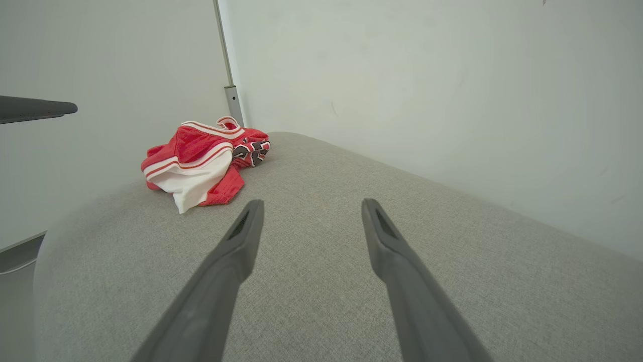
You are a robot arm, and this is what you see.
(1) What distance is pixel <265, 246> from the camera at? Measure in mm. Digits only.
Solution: 245
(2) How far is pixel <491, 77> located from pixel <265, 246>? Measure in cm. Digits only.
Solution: 41.8
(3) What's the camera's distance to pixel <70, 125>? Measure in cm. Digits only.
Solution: 68.3
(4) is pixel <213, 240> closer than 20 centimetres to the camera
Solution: no
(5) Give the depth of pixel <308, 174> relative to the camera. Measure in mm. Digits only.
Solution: 371
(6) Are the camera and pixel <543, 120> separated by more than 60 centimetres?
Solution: no
